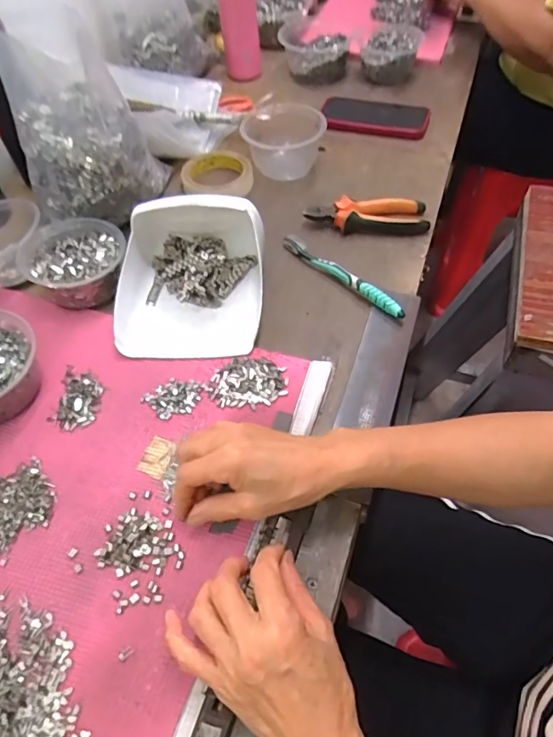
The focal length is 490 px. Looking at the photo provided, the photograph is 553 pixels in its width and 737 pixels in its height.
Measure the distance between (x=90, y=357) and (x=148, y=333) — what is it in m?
0.063

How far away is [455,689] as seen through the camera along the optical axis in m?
0.532

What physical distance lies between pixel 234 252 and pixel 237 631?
0.430 meters

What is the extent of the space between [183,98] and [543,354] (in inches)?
25.02

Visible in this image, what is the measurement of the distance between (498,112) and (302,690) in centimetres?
114.5

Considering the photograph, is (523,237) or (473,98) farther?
(473,98)

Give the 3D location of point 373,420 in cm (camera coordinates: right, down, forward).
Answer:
(9.1, 4.9, 45.6)

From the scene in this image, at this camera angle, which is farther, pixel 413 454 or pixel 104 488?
pixel 104 488

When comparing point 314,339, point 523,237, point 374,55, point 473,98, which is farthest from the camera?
point 473,98

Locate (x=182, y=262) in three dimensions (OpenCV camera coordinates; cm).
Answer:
(-10.9, -12.3, 57.2)

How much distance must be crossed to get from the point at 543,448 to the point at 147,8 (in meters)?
0.866

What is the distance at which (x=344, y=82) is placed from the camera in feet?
2.735

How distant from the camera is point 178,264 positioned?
572 mm

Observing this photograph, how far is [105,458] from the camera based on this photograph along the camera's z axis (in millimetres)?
447

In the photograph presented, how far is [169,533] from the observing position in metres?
0.399

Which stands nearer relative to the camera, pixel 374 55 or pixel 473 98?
pixel 374 55

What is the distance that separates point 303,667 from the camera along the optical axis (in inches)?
11.56

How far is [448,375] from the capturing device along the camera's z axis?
1.144 m

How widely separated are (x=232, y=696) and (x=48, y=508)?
0.715ft

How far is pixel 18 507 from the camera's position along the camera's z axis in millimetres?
414

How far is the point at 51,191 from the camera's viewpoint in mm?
574

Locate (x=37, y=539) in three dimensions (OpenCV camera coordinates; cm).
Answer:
(-19.4, 13.9, 40.4)

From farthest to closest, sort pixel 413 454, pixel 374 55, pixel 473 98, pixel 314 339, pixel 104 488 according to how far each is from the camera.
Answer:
pixel 473 98, pixel 374 55, pixel 314 339, pixel 104 488, pixel 413 454
